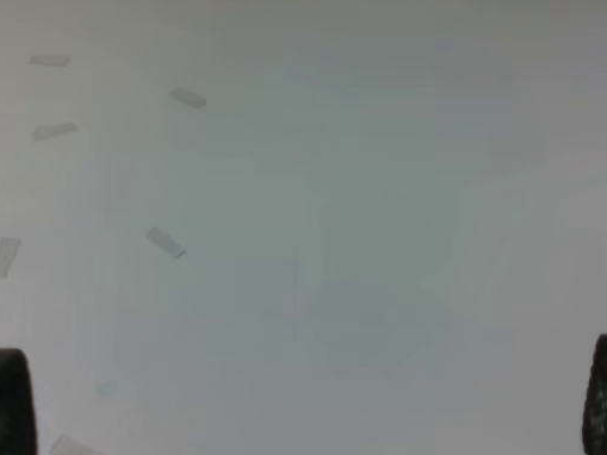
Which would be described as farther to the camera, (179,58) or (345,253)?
(179,58)

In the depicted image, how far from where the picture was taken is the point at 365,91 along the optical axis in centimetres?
57.3

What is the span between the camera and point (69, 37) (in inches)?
24.18

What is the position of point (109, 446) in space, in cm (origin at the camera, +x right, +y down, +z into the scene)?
(-10.2, 11.4, 38.3)

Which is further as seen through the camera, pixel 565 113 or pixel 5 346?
pixel 565 113

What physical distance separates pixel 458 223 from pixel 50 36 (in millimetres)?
379

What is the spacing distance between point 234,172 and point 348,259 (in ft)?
0.360

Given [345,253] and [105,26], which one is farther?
[105,26]

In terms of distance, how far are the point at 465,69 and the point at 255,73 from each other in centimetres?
17.0

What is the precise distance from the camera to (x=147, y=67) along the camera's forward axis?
588 mm

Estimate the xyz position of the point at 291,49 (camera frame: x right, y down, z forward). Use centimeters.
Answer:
(-1.0, -15.0, 60.7)

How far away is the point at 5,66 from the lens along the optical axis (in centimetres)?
58.8

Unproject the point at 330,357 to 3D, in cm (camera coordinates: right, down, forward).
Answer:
(1.6, 7.5, 41.8)

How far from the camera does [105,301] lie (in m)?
0.442

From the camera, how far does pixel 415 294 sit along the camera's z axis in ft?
1.469

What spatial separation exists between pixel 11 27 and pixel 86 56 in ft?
0.272

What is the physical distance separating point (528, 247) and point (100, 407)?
0.916 feet

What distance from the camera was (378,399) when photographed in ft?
1.320

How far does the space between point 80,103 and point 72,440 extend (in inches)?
10.89

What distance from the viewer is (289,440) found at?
0.386 m

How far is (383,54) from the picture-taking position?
0.604 metres
